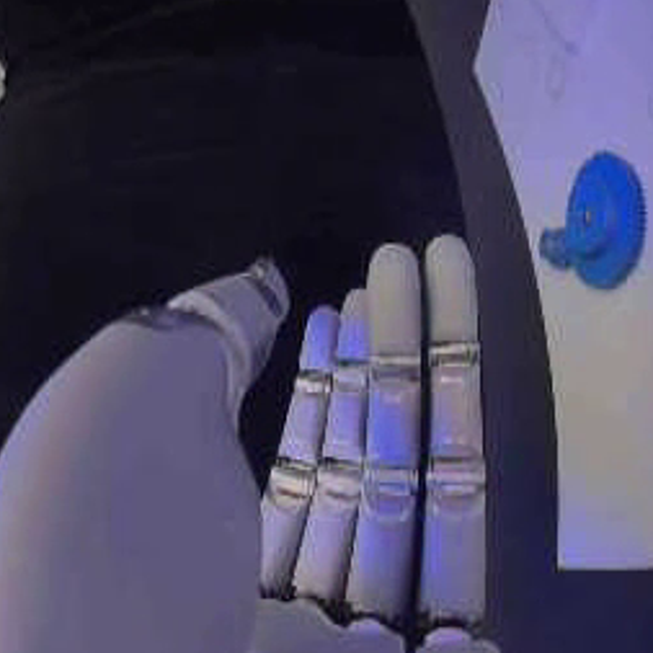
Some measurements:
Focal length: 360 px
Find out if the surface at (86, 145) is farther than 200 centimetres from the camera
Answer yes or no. no
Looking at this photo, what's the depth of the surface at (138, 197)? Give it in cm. Close to 77.9 centimetres.
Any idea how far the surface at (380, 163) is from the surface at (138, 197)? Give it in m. It comes to 0.583 metres.
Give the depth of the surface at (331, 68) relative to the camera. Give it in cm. That's 89.4 centimetres.
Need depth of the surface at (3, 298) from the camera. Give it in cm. The depth is 70.6 centimetres.
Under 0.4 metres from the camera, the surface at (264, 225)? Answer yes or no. no
